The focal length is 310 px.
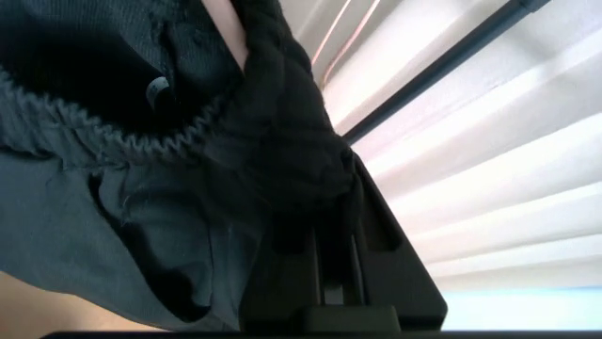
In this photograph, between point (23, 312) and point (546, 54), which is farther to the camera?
point (23, 312)

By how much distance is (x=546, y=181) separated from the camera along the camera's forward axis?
68.4 centimetres

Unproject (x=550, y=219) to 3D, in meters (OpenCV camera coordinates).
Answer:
(0.658, 0.128, 0.777)

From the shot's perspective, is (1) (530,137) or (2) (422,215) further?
(2) (422,215)

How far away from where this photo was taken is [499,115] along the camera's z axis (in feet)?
1.972

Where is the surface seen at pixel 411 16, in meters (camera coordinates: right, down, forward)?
(0.197, -0.269, 0.522)

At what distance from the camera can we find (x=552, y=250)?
0.878 metres

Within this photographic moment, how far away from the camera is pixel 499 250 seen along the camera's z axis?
0.975 m

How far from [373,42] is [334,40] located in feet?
0.277

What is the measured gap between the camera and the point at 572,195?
27.08 inches

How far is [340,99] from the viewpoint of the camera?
2.469 feet

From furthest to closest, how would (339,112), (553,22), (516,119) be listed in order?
(339,112) > (516,119) > (553,22)

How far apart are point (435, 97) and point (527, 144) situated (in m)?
0.218

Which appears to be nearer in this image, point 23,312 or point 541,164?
point 541,164

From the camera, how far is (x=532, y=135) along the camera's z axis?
1.984 feet

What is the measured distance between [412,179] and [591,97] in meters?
0.416

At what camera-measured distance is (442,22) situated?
52.5 cm

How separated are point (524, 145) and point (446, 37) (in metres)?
0.295

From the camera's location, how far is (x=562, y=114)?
551mm

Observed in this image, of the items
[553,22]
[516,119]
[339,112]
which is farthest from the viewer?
[339,112]

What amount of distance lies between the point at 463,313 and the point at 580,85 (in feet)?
3.503

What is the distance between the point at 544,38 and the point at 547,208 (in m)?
0.481

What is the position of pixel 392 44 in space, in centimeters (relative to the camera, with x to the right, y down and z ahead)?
(18.2, -24.4, 58.1)
